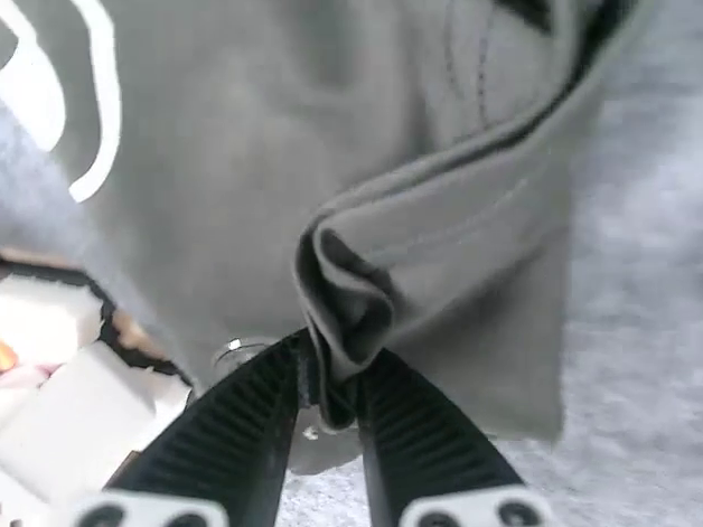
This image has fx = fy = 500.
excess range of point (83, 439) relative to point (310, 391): 6.2 centimetres
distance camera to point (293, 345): 12.3 centimetres
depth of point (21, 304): 21.4 centimetres
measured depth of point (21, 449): 16.7 centimetres
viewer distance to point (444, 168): 11.1 centimetres
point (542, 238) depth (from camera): 11.9 centimetres
